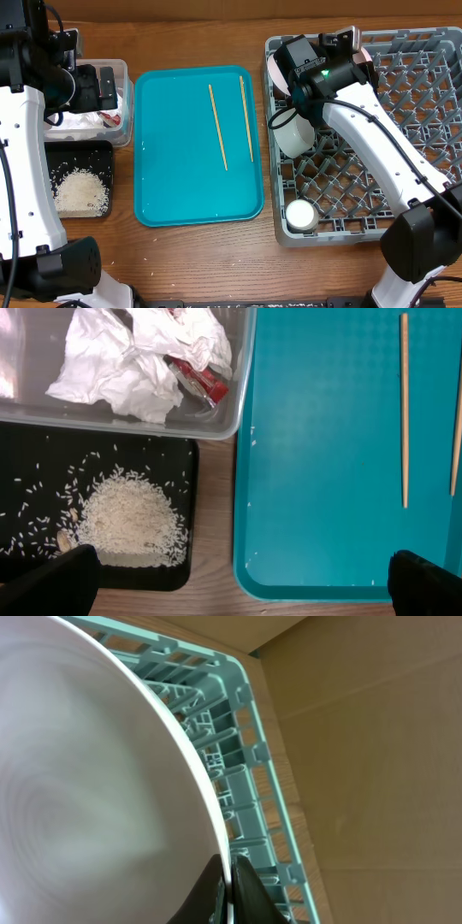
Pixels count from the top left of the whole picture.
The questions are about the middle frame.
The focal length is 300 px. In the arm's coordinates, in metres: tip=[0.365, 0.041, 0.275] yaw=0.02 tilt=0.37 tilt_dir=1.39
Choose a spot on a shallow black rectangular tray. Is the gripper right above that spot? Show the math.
Shallow black rectangular tray: at (2, 473)
Spot straight below the gripper: (227, 461)
Offset right in the image ~ -0.267 m
Offset up in the image ~ -0.015 m
Image right, in the arm's axes = (cos(yaw), sin(yaw)) = (cos(0.02), sin(0.02)) = (1.000, 0.020)
Image up, in the arm's axes = (-sin(yaw), cos(yaw)) = (-0.020, 1.000)
Move = offset right * image right + offset up * image up = -0.267 * (1.000, 0.020) + (-0.015) * (-0.020, 1.000) = (-0.267, -0.020) m
Target = tip + move = (0.365, 0.041) + (-0.267, -0.020) = (0.098, 0.021) m
Distance to move = sqrt((-0.267)**2 + (-0.020)**2) = 0.268 m
Lined up (within 0.02 m)? 0.268 >= 0.02, so no
